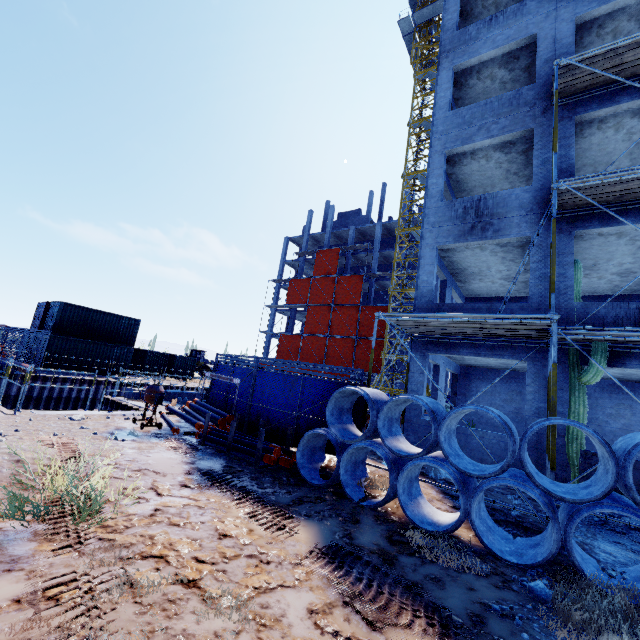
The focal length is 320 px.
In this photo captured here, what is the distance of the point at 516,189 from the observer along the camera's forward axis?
10.8 metres

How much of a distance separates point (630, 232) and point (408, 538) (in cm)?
1148

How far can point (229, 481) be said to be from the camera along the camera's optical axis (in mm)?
6773

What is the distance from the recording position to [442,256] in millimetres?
13734

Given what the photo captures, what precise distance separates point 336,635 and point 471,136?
1455cm

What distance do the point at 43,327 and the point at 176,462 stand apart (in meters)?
26.4

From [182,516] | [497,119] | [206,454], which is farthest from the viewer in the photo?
[497,119]

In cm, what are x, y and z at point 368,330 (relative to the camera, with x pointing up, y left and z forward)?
(-122, -563, 3716)

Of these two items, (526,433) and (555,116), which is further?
(555,116)

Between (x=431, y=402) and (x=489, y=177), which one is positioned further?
(x=489, y=177)

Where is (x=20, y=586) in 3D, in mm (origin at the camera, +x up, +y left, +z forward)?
(-2586, 2907, 3105)

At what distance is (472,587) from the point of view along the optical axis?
13.5 feet

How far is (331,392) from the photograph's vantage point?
9.07 m

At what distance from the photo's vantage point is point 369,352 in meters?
36.4

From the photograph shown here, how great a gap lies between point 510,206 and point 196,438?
12383 mm

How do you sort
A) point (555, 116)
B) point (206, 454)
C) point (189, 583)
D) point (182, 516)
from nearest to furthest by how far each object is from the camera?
1. point (189, 583)
2. point (182, 516)
3. point (206, 454)
4. point (555, 116)

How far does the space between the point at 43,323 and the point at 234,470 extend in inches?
1104

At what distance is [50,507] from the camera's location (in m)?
4.69

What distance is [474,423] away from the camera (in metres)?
16.8

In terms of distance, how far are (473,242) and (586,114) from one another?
198 inches

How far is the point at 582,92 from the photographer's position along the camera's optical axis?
10344 mm

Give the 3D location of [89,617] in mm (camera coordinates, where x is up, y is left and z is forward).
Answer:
(-2618, 2029, 2816)

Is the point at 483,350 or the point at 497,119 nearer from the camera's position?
the point at 483,350
